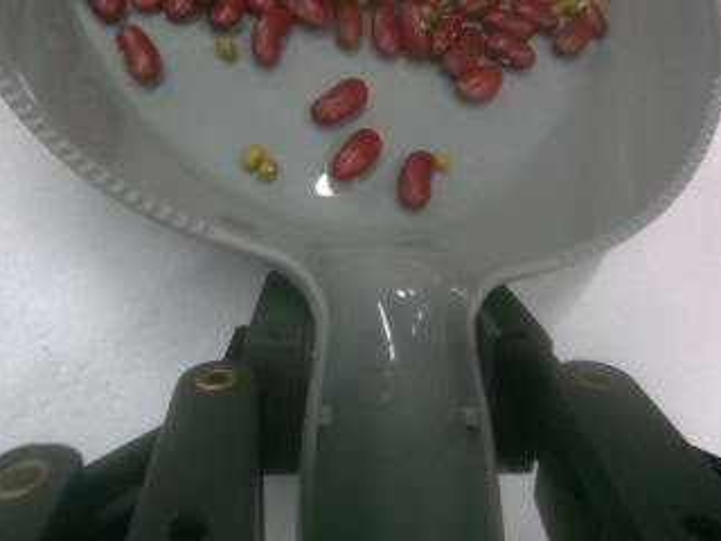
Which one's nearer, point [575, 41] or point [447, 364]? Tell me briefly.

Point [447, 364], it seems.

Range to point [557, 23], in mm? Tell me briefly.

Roughly 141 mm from the viewpoint.

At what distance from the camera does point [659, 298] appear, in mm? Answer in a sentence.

I'd say 139 mm.

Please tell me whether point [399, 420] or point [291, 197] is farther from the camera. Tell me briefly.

Looks like point [291, 197].

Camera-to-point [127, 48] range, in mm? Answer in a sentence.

The depth is 100 mm.

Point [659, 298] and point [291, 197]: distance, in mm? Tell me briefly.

Around 105 mm, point to point.

